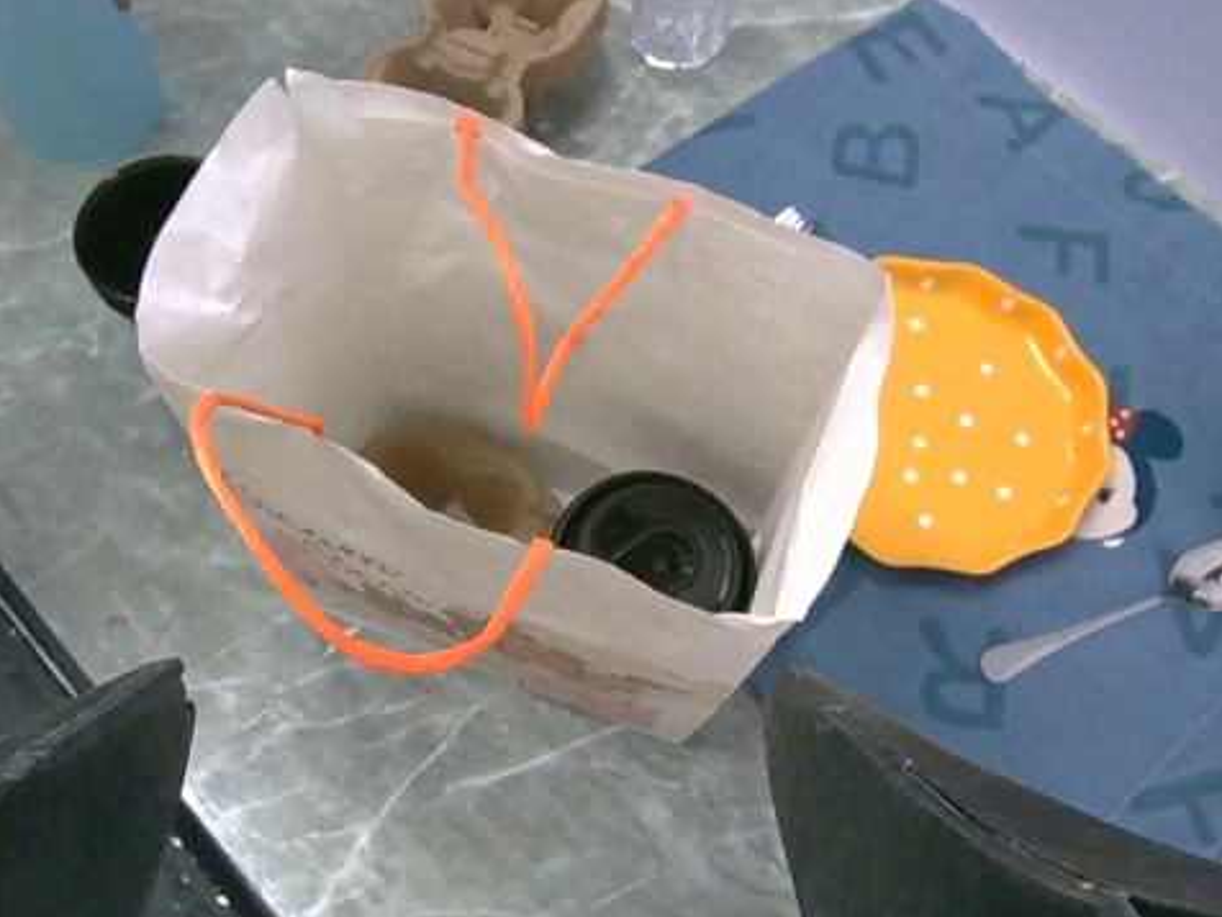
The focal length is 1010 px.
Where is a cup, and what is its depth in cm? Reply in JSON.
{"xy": [697, 24], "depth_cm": 66.0}
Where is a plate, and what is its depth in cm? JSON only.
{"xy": [992, 455], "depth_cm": 56.3}
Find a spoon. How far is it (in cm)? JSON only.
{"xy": [1220, 576], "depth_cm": 52.9}
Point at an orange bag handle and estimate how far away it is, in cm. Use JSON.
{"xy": [501, 615], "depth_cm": 24.4}
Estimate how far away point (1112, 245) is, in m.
0.615
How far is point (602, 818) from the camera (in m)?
0.513
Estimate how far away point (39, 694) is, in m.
0.539
